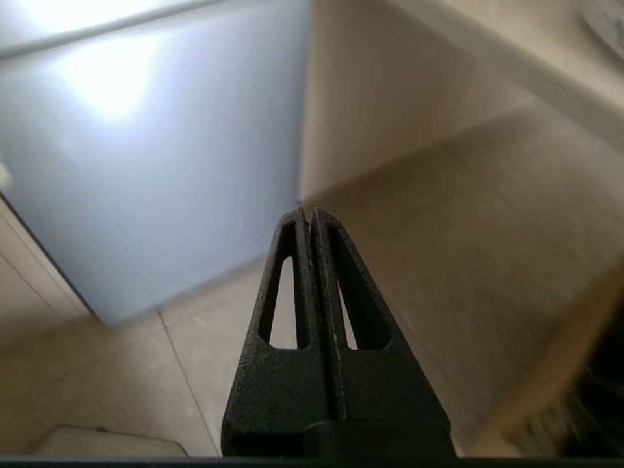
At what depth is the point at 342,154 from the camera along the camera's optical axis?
124.9 cm

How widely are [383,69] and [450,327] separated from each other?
28.58 inches

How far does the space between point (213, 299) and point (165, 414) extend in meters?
0.338

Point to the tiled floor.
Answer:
(441, 228)

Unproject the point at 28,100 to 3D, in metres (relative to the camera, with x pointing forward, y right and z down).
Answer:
(0.592, -0.426, -0.201)

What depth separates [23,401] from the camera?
1034mm

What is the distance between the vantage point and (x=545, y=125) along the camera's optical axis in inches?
69.28

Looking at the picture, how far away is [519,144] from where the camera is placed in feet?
5.546

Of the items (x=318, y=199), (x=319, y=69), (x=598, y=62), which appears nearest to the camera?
(x=598, y=62)

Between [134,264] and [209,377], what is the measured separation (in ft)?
1.200

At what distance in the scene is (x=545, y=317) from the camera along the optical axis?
126.5 cm

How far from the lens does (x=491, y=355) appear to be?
1187 mm

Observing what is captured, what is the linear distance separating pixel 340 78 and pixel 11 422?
119.9 cm

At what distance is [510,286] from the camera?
1.321m

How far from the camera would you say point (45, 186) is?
70.4 cm

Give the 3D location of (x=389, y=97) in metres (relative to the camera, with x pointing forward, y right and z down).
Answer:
(1.182, 0.207, -0.377)

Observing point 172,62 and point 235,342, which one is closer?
point 172,62

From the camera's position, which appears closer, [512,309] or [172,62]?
[172,62]
